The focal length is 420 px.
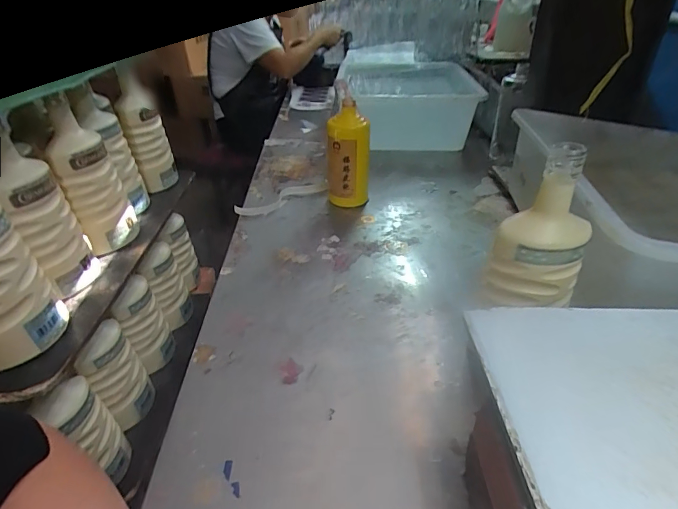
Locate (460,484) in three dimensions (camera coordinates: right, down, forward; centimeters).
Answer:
(11.3, 21.2, 39.0)

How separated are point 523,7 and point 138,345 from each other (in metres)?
1.461

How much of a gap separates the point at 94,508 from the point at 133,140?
1.965ft

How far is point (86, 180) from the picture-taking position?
0.574m

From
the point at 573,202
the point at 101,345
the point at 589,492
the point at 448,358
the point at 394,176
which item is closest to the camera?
the point at 589,492

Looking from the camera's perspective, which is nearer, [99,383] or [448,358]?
[448,358]

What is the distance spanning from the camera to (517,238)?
42.7cm

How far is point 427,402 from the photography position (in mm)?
471

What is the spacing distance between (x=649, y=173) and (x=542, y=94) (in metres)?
0.378

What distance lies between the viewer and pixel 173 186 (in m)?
0.793

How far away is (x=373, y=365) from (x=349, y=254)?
235 mm

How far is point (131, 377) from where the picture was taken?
2.249 ft

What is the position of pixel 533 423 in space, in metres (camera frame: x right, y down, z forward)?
(0.140, 0.122, 0.303)

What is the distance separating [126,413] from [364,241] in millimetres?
485

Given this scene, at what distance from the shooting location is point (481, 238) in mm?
745

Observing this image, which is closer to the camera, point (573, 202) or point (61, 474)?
point (61, 474)

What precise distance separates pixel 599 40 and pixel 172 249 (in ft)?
3.464

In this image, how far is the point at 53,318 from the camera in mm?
494

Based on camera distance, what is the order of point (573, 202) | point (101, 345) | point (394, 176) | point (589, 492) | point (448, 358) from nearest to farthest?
point (589, 492) → point (573, 202) → point (448, 358) → point (101, 345) → point (394, 176)

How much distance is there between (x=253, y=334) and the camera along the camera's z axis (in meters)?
0.542

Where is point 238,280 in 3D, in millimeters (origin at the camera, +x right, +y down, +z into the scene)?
(-151, 40, 635)

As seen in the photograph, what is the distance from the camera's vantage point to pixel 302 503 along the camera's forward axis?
1.239 ft

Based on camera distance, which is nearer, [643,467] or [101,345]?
[643,467]
